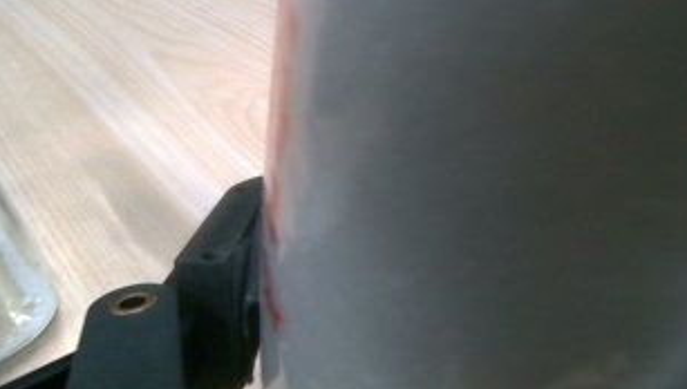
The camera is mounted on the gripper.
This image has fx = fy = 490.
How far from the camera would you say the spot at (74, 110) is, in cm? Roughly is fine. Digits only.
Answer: 25
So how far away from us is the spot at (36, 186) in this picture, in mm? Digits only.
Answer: 204
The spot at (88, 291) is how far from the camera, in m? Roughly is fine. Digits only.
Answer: 0.16
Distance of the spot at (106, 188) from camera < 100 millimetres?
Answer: No.
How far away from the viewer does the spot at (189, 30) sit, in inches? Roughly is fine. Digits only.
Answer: 13
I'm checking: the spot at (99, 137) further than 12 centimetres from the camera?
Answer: Yes.
